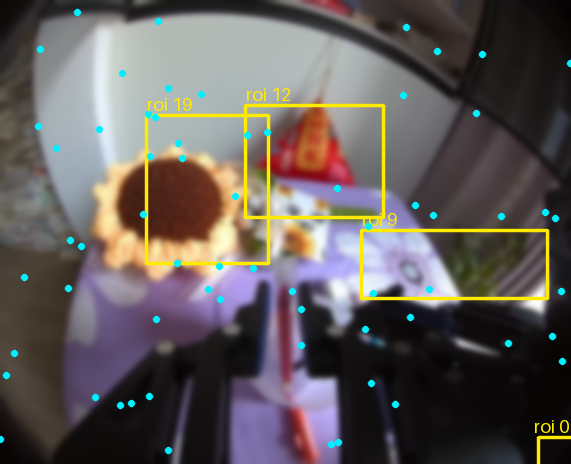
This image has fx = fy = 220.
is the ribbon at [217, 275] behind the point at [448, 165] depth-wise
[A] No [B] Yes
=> A
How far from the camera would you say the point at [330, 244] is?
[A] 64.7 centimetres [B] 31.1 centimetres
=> B
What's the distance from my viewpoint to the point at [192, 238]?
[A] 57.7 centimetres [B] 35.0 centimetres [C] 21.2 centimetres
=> C
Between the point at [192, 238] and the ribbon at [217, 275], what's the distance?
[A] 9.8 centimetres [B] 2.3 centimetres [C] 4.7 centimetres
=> C
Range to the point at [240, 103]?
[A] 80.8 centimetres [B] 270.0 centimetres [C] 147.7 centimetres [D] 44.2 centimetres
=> D
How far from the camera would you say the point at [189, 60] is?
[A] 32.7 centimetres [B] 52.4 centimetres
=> A
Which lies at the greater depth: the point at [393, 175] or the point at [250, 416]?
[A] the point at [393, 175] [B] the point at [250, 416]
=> A
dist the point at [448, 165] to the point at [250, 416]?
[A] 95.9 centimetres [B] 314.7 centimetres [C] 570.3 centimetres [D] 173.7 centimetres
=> A
